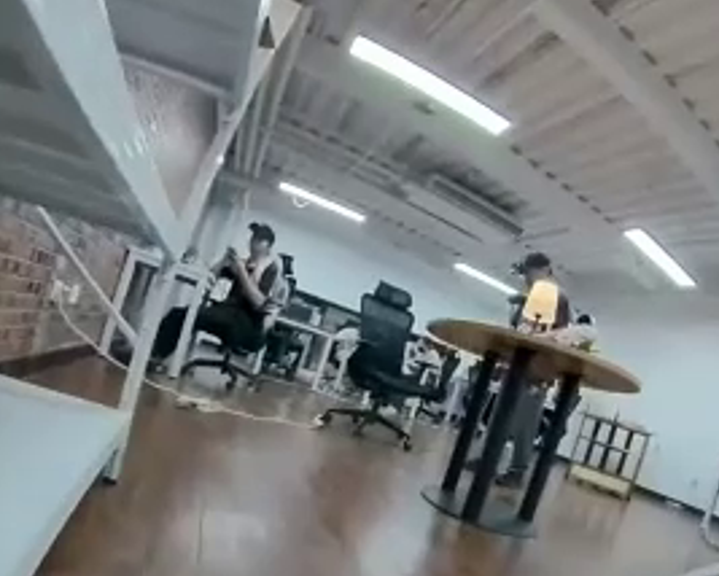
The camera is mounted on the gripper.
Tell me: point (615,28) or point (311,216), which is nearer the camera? Point (615,28).
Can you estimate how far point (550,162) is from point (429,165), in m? Approx. 1.36 m.
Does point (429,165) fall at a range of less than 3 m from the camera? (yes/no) No.
